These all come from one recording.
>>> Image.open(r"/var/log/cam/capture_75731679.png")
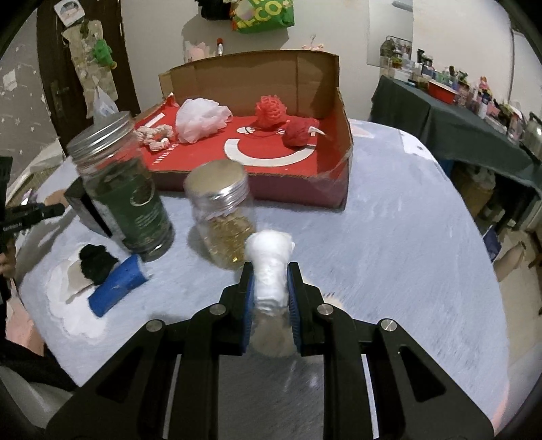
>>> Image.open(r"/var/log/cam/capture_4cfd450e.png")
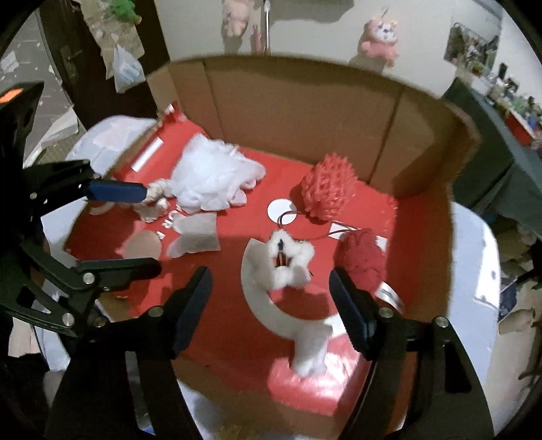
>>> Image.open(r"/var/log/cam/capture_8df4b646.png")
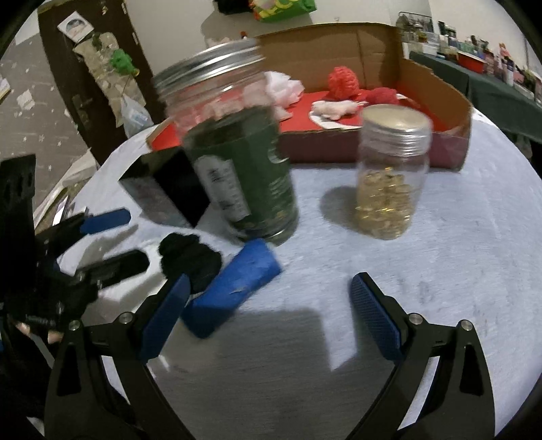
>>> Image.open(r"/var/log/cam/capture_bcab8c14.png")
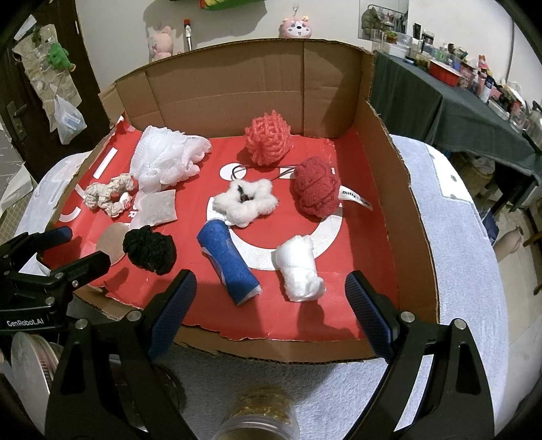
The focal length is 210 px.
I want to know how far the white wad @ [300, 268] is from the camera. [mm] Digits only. 149
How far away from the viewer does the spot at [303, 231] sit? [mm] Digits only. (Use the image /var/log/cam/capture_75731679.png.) 189
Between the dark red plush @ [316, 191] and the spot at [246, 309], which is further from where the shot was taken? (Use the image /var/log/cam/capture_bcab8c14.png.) dark red plush @ [316, 191]
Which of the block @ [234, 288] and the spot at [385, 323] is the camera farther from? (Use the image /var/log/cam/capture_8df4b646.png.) block @ [234, 288]
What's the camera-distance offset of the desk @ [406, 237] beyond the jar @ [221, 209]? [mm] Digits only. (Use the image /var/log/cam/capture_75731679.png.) 50
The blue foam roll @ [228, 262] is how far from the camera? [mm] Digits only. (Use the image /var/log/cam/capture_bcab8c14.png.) 159
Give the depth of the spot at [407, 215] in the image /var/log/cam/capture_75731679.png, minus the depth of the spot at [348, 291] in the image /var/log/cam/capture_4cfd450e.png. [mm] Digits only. 103
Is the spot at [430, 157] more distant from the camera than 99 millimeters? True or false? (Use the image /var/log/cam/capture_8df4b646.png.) true
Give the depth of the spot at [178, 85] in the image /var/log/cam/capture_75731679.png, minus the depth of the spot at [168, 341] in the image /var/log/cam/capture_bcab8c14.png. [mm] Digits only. 301
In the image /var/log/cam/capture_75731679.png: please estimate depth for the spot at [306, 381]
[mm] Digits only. 100
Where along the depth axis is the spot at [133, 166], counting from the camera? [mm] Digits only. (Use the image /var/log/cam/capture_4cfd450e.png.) 223
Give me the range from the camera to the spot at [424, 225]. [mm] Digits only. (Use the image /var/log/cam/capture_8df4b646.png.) 120
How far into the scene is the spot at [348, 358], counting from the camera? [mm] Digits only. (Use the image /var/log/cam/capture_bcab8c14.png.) 93
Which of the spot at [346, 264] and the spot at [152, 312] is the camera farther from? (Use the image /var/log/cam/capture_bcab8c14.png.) spot at [346, 264]
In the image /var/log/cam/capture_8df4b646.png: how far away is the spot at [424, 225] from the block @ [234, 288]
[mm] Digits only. 136
